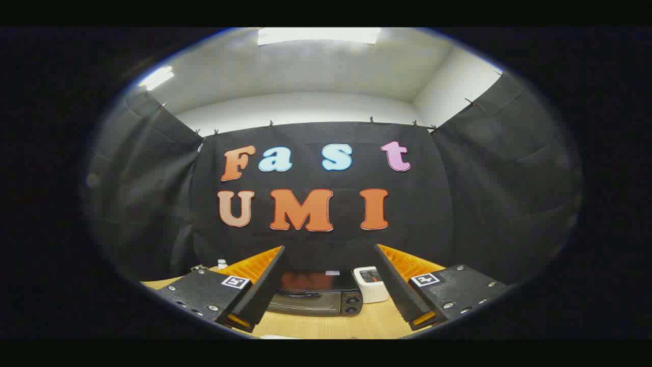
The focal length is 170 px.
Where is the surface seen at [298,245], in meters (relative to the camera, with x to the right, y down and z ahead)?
(-0.175, 0.344, 0.851)

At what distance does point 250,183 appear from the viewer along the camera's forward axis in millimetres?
928

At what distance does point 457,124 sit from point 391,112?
51.25 inches

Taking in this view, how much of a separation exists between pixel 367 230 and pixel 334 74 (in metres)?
2.003

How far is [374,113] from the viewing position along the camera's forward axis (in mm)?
1834

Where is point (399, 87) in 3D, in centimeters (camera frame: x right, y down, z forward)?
(93.4, -160.5, 172.4)

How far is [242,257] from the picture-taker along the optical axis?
83.0cm

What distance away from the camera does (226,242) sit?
33.55 inches

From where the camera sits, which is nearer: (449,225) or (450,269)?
(450,269)

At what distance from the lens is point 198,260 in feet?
2.592

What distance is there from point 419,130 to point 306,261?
1251mm

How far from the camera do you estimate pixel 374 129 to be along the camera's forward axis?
1.031 meters

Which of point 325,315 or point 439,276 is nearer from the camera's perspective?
point 439,276

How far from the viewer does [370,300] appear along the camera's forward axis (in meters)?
0.420

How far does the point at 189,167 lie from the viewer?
2.888 feet

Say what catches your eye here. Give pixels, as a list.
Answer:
- white appliance (372, 283)
- wooden table (367, 326)
- toaster oven (315, 298)

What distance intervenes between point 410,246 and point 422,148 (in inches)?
28.87
